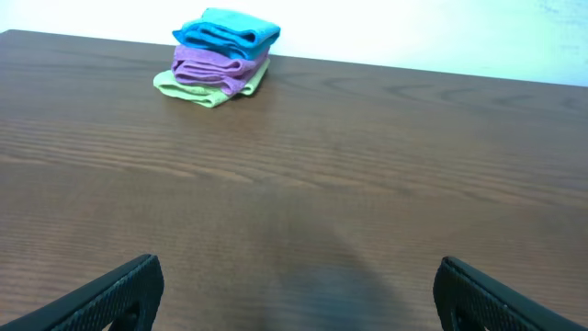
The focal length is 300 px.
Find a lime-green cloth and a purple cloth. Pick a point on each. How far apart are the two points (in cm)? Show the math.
Lime-green cloth: pixel (207, 96), depth ≈ 42.1 cm
Purple cloth: pixel (200, 67), depth ≈ 41.0 cm
Difference in the image plane ≈ 3.7 cm
Depth difference = 42.1 - 41.0 = 1.1 cm
Straight-line distance = √(difference in the image plane² + depth difference²) = √(3.7² + 1.1²) = 3.9 cm
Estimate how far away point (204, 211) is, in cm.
28.9
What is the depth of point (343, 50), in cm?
58.7
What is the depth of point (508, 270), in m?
0.271
